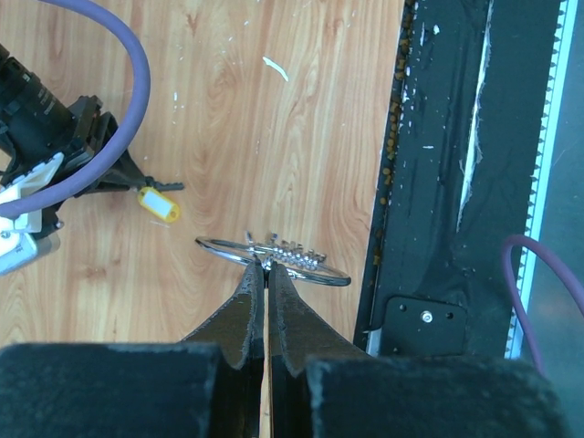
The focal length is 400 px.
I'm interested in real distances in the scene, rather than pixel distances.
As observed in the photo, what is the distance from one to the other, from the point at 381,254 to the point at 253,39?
241 millimetres

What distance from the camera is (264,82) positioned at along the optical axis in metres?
0.38

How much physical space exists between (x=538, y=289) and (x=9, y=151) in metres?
0.44

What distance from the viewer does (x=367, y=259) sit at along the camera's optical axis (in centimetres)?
37.5

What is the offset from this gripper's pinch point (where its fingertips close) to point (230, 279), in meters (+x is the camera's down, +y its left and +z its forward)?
(0.042, 0.053, 0.246)

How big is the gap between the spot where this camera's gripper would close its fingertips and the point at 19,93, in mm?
233

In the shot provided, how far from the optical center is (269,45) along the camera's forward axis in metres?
0.38

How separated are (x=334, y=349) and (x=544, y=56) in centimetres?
37.8

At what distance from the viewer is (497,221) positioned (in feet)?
1.16

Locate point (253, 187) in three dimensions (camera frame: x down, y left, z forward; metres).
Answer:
(-0.031, 0.039, 0.389)

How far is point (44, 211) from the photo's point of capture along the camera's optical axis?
0.25 m

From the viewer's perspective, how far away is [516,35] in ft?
1.14

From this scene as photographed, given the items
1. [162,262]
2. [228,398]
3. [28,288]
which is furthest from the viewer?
[28,288]

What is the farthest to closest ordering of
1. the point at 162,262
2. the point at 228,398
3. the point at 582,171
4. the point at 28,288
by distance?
the point at 28,288, the point at 162,262, the point at 582,171, the point at 228,398

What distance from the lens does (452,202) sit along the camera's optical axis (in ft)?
1.18

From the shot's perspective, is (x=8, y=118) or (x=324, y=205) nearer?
(x=8, y=118)

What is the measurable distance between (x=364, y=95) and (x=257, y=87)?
4.04 inches

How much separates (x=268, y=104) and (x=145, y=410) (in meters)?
0.38

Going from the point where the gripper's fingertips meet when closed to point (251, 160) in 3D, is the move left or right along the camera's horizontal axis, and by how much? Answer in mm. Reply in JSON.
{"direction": "left", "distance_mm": 31}

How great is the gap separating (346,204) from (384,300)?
0.10m

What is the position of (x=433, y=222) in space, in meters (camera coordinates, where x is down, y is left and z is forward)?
(0.003, -0.128, 0.363)

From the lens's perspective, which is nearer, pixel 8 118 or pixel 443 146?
pixel 8 118

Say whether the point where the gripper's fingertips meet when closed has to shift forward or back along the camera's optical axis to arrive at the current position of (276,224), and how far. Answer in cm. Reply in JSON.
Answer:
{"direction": "forward", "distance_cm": 23.7}

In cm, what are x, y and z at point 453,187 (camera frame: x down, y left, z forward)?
(-2.8, -14.3, 36.0)

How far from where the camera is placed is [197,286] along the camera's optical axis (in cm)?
40.1

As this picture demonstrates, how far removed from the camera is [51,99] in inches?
11.09
